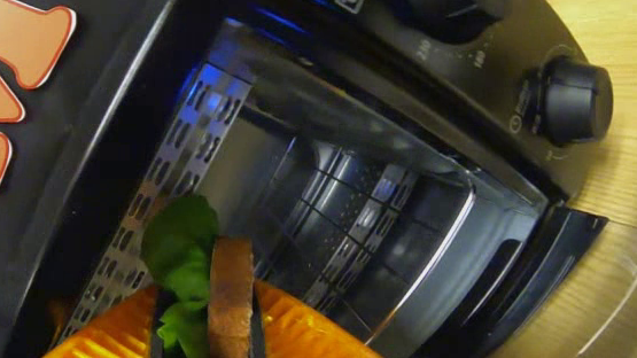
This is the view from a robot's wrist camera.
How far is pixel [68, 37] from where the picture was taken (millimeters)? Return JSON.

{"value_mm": 383}

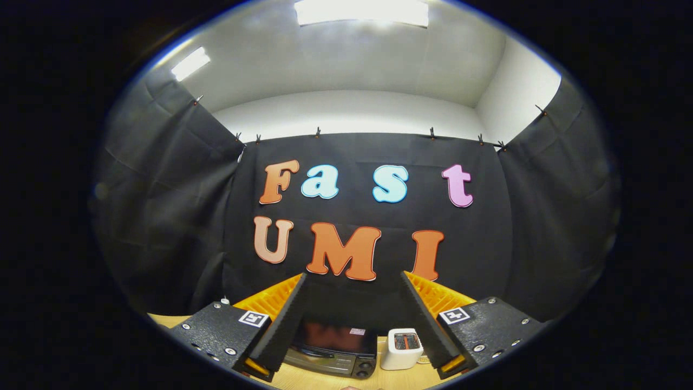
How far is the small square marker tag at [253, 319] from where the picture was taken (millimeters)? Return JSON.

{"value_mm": 61}

